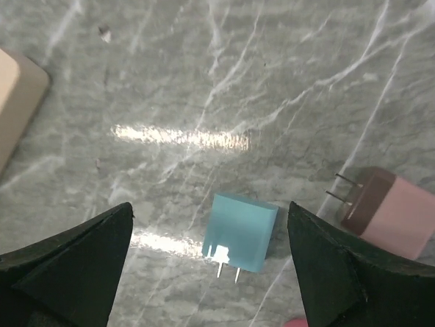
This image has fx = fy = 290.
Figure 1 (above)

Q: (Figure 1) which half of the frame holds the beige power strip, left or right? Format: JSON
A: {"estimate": "left"}
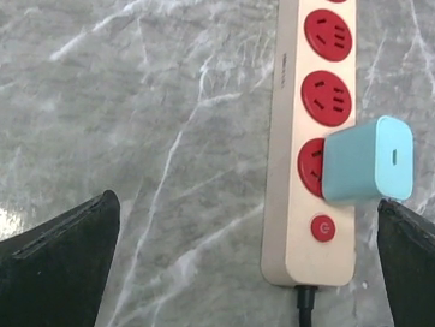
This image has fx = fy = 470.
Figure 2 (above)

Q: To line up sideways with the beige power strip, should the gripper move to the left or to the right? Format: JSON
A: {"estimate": "right"}
